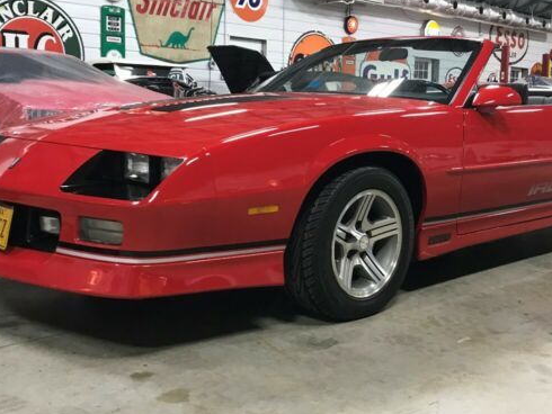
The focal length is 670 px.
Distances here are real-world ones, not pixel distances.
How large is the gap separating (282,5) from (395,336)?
38.5ft

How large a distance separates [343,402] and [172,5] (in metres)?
10.6

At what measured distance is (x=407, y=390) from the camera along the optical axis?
79.4 inches

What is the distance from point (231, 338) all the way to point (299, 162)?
69 cm

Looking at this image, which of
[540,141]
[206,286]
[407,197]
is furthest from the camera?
[540,141]

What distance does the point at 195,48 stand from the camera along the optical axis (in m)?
11.9

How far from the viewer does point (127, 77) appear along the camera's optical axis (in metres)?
9.11

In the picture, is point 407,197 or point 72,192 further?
point 407,197

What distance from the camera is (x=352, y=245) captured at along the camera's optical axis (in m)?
2.56

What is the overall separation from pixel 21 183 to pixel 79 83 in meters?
3.88

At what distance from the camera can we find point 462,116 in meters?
2.88

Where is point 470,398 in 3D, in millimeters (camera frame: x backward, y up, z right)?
(-1967, -571, 577)

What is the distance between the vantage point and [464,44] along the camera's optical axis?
3.17 m

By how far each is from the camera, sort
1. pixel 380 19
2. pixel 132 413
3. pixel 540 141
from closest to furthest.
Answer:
pixel 132 413, pixel 540 141, pixel 380 19

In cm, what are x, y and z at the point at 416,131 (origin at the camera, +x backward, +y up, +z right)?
(-270, 31, 57)

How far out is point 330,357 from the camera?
2.28 meters

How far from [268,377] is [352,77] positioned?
5.54 feet

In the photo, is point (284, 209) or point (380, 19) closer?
point (284, 209)

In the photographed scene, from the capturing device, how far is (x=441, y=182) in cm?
280

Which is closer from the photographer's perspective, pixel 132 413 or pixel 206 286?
pixel 132 413

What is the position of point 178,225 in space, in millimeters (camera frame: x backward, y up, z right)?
(-2139, -58, -301)

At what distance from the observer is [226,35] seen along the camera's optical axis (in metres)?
12.5

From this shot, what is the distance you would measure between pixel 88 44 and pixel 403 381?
381 inches
